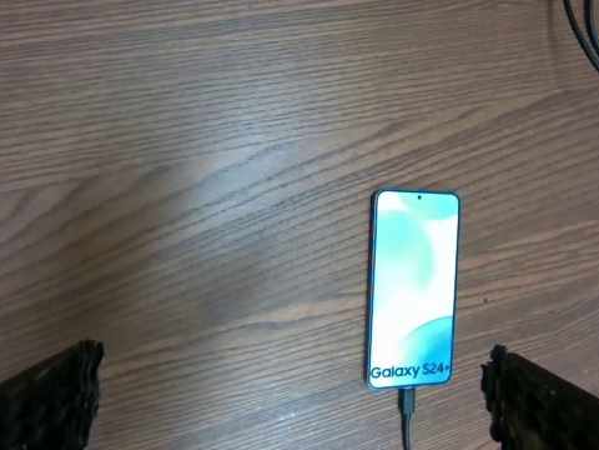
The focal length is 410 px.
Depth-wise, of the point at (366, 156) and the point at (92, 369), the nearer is the point at (92, 369).
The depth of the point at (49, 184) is 26.3 centimetres.
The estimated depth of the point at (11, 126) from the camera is 25.6 centimetres.
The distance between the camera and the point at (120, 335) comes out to 27.7 centimetres.
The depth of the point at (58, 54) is 26.1 centimetres.
